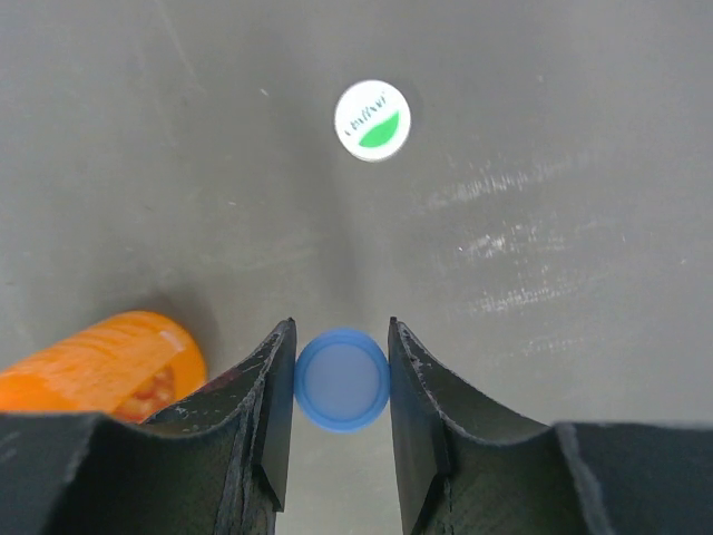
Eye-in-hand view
From where the picture was taken, the green leaf @ (382, 132) is about 0.19 metres away.
Measured from the camera, the blue cap @ (342, 379) is 0.14 metres away.
The range from the camera to the surface at (613, 135) is 0.19 metres.
The surface at (287, 236) appears at a camera distance of 0.21 metres.
